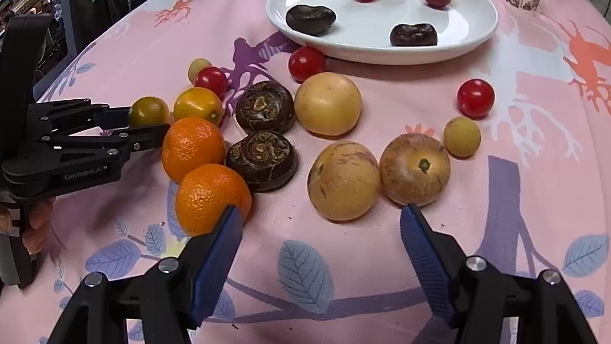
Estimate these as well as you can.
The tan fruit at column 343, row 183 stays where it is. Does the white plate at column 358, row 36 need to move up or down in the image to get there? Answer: Down
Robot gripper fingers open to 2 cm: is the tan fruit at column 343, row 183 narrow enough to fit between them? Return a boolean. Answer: False
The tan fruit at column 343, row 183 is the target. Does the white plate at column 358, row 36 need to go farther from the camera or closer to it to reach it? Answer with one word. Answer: Closer
